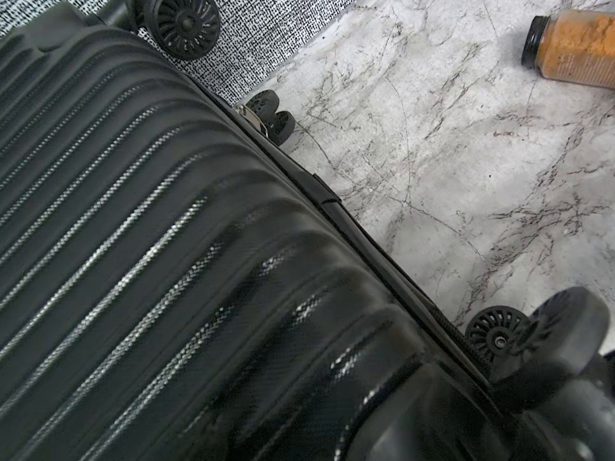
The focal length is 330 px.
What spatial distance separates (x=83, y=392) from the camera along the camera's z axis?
118mm

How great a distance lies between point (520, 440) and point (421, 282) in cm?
20.6

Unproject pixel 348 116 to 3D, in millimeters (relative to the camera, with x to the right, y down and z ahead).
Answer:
(47, -115, 360)

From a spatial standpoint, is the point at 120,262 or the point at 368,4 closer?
the point at 120,262

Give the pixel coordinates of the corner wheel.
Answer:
[496, 335]

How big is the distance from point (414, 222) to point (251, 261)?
22.0cm

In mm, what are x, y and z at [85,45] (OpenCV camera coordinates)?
(-110, -88, 193)

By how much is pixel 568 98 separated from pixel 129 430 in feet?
1.222

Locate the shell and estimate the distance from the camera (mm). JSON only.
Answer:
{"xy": [83, 247], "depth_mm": 144}

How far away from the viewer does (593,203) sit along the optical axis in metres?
0.239

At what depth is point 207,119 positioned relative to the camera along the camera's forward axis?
15.6 cm

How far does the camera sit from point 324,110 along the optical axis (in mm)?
375

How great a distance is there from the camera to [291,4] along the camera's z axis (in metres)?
0.443

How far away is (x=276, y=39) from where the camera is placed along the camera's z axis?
436 millimetres

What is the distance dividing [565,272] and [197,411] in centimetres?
27.3

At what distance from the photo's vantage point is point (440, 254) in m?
0.279

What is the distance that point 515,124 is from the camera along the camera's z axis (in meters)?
0.284

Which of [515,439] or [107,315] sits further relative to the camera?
[107,315]

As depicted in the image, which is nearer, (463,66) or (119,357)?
(119,357)
